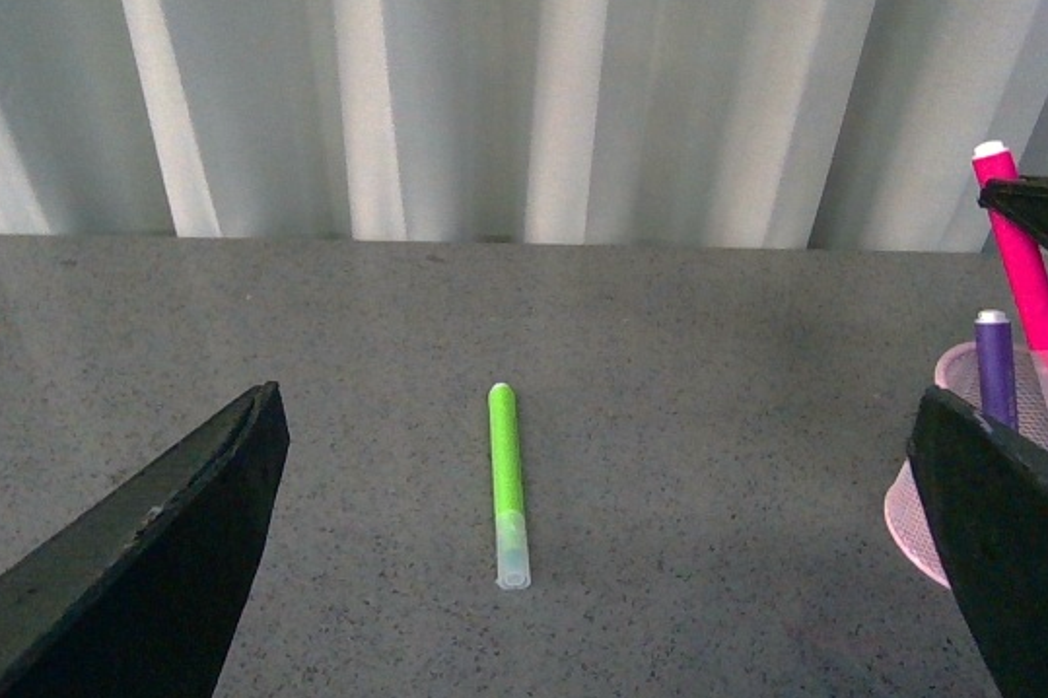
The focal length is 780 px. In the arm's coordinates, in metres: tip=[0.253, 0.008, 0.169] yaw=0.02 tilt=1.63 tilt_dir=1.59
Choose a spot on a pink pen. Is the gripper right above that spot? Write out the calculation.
Pink pen: pixel (994, 160)
Spot straight below the gripper: below the image
Gap right in the image ≈ 0.167 m
Gap up in the image ≈ 0.184 m
Image right, in the arm's axes = (cos(yaw), sin(yaw)) = (cos(0.02), sin(0.02)) = (1.000, 0.020)
Image up, in the arm's axes = (-sin(yaw), cos(yaw)) = (-0.020, 1.000)
Move = gap right × image right + gap up × image up = 0.167 × (1.000, 0.020) + 0.184 × (-0.020, 1.000) = (0.163, 0.187) m
Target = tip + move = (0.253, 0.008) + (0.163, 0.187) = (0.416, 0.195) m
Distance to move = √(0.163² + 0.187²) = 0.248 m
Lined up (within 0.02 m)? 0.248 ≥ 0.02, so no
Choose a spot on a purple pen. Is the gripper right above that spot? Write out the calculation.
Purple pen: pixel (994, 339)
Spot straight below the gripper: below the image
Gap right in the image ≈ 0.229 m
Gap up in the image ≈ 0.235 m
Image right, in the arm's axes = (cos(yaw), sin(yaw)) = (cos(0.02), sin(0.02)) = (1.000, 0.020)
Image up, in the arm's axes = (-sin(yaw), cos(yaw)) = (-0.020, 1.000)
Move = gap right × image right + gap up × image up = 0.229 × (1.000, 0.020) + 0.235 × (-0.020, 1.000) = (0.224, 0.240) m
Target = tip + move = (0.253, 0.008) + (0.224, 0.240) = (0.477, 0.248) m
Distance to move = √(0.224² + 0.240²) = 0.328 m
Lined up (within 0.02 m)? 0.328 ≥ 0.02, so no
